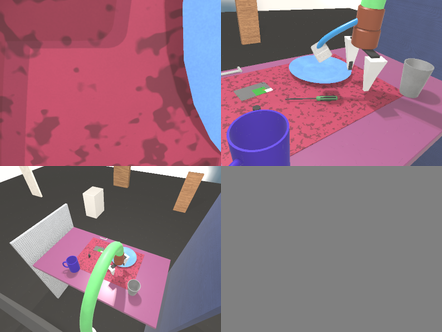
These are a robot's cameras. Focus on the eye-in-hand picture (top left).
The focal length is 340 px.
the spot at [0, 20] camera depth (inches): 4.7
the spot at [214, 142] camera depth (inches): 5.0
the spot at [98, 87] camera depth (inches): 5.2
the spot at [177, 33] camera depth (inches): 4.8
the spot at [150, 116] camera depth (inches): 5.5
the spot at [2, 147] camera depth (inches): 5.9
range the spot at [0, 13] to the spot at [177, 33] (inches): 2.4
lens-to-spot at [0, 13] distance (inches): 4.6
